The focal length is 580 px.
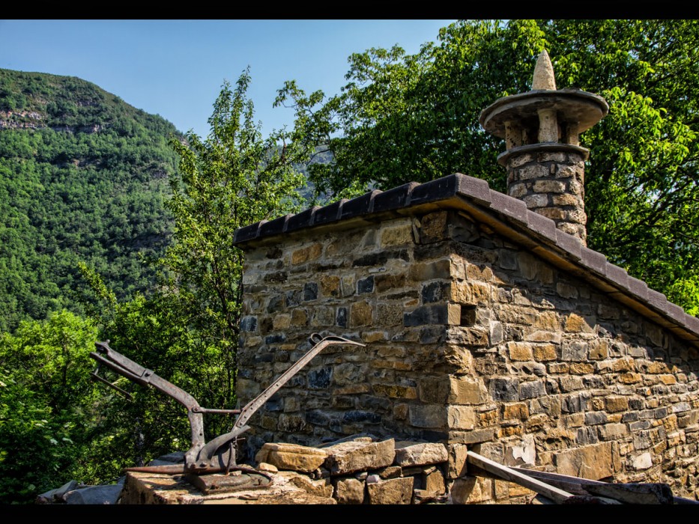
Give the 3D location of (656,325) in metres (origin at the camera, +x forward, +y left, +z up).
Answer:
(5.44, -2.91, -0.60)

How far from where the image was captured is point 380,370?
4.14 metres

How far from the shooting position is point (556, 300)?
4.52 metres

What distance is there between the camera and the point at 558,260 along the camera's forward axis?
4442mm

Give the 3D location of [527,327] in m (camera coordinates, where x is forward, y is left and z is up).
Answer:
(4.26, -1.32, -0.49)

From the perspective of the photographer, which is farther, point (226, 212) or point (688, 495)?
point (226, 212)

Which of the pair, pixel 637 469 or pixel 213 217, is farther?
pixel 213 217

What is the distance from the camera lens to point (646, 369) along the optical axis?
530cm

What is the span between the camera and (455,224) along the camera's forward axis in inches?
152

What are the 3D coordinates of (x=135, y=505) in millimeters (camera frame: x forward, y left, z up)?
(2642, 979, -1115)

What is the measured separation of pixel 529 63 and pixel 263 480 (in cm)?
1137

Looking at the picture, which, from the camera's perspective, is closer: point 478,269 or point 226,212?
point 478,269

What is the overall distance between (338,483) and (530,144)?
5.28 meters

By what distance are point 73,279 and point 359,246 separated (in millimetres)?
19175

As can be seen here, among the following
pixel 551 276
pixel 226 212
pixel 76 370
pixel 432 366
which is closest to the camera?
pixel 432 366

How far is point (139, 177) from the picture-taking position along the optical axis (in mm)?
32053

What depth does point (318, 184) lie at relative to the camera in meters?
16.1

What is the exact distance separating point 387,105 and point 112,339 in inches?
351

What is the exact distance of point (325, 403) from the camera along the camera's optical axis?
4544 millimetres

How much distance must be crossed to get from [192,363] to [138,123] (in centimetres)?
3047

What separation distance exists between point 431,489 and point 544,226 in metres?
2.04

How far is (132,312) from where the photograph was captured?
12910 mm

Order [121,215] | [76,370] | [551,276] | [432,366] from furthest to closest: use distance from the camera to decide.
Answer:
1. [121,215]
2. [76,370]
3. [551,276]
4. [432,366]
